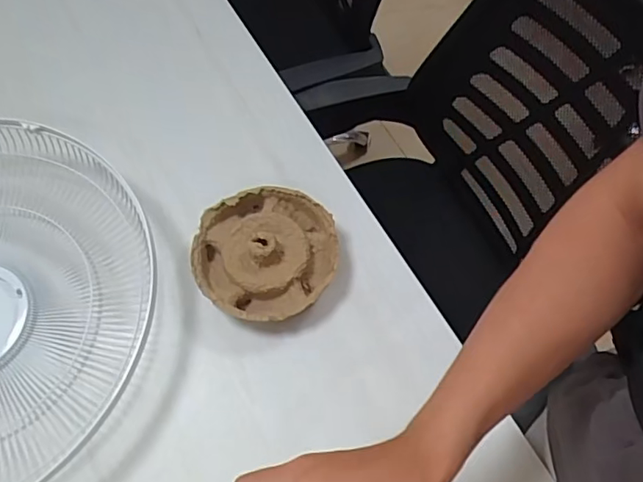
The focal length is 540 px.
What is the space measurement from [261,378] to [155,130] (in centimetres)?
36.7

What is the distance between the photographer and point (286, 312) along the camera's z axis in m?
0.579

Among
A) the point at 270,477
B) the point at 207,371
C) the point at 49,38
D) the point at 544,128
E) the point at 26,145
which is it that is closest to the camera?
the point at 270,477

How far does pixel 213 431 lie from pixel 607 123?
1.880ft

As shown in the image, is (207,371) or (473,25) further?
(473,25)

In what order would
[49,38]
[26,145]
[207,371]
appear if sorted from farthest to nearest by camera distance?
[49,38], [26,145], [207,371]

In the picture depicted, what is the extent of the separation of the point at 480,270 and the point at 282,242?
419mm

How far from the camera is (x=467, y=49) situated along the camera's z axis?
2.358 feet

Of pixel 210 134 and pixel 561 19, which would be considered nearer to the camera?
pixel 561 19

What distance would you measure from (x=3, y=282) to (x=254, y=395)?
31.7cm

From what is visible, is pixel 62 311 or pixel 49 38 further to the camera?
pixel 49 38

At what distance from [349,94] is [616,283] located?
545mm

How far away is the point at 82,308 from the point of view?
62.3 cm

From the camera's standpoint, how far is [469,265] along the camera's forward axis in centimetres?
89.4

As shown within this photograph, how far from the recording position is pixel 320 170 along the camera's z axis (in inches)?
28.29

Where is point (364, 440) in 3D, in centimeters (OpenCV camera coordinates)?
(4.4, 20.7, 56.2)

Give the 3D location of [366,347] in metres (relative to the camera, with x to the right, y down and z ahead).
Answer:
(0.050, 0.118, 0.600)

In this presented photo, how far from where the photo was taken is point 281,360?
0.588 metres

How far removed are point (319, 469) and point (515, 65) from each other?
58.1 cm

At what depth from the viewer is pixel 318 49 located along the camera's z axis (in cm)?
123.6

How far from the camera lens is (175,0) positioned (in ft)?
2.545

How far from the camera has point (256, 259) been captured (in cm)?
59.3

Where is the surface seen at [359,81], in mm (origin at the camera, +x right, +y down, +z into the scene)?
(60, -249, 847)
